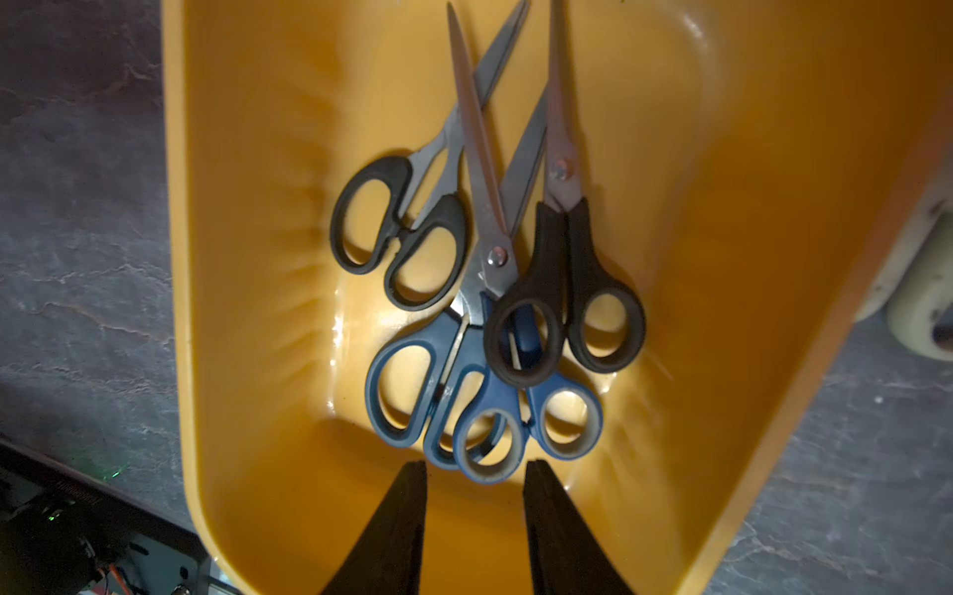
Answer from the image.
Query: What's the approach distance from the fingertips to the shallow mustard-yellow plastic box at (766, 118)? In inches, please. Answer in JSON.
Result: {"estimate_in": 1.7}
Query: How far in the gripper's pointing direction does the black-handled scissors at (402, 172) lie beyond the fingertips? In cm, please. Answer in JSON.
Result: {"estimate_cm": 8.0}
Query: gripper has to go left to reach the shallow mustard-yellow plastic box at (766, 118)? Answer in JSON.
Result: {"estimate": false}
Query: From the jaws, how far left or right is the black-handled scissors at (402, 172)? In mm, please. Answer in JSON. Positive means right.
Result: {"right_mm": -29}
